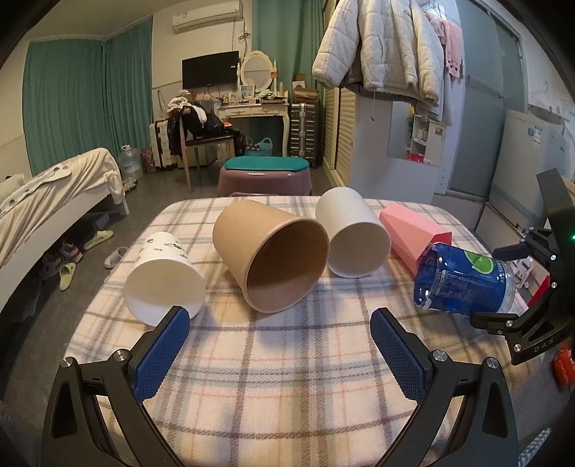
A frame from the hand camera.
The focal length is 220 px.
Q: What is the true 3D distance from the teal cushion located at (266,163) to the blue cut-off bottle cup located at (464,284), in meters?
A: My estimate is 0.726 meters.
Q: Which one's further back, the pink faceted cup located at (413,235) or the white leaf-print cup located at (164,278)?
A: The pink faceted cup is the more distant one.
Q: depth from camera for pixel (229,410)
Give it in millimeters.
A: Roughly 122 millimeters from the viewpoint.
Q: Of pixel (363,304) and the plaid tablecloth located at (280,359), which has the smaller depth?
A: That's the plaid tablecloth located at (280,359).
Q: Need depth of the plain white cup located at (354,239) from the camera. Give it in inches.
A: It's 8.1 inches away.
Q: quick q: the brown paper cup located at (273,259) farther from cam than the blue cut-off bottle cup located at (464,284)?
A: Yes
